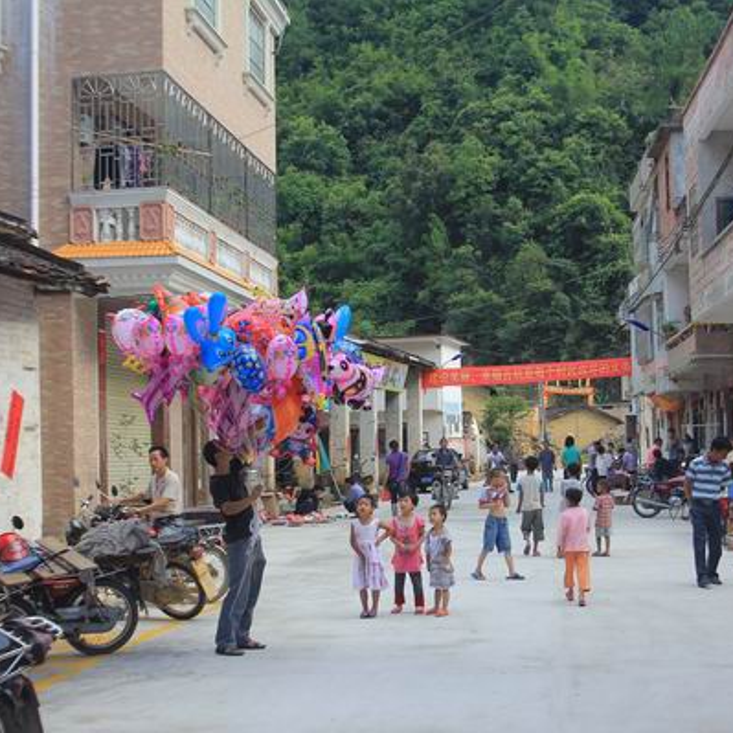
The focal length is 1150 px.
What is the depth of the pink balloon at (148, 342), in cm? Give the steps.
Opposite edges: (150, 314), (147, 363)
Real size ≈ 42.4 cm
Size in pixels = √((150 − 147)² + (363 − 314)²) = 49 px
Depth = focal length × real size ÷ size in pixels = 1150 × 42.4 ÷ 49 = 995.1 cm
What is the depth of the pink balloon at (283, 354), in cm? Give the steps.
Opposite edges: (281, 333), (281, 380)
Real size ≈ 40.4 cm
Size in pixels = 380 − 333 = 47 px
Depth = focal length × real size ÷ size in pixels = 1150 × 40.4 ÷ 47 = 988.5 cm
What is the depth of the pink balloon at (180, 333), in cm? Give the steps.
Opposite edges: (171, 314), (193, 358)
Real size ≈ 42.5 cm
Size in pixels = √((193 − 171)² + (358 − 314)²) = 49 px
Depth = focal length × real size ÷ size in pixels = 1150 × 42.5 ÷ 49 = 997.4 cm
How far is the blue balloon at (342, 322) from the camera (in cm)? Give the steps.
Opposite edges: (339, 306), (343, 341)
Real size ≈ 33.7 cm
Size in pixels = √((343 − 339)² + (341 − 306)²) = 35 px
Depth = focal length × real size ÷ size in pixels = 1150 × 33.7 ÷ 35 = 1107.3 cm
